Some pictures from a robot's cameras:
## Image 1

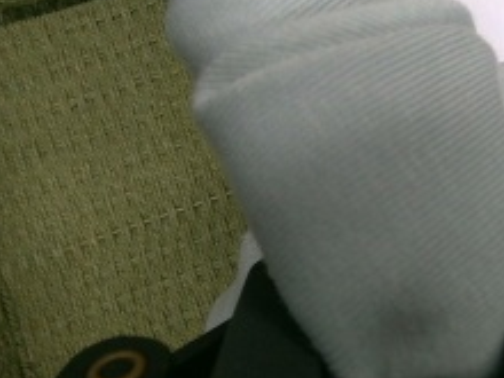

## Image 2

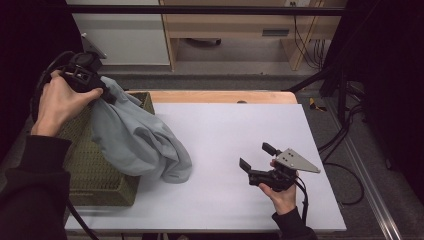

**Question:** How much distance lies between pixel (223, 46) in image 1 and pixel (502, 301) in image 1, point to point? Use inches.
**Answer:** 2 inches

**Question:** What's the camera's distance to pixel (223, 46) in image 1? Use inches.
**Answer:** 3 inches

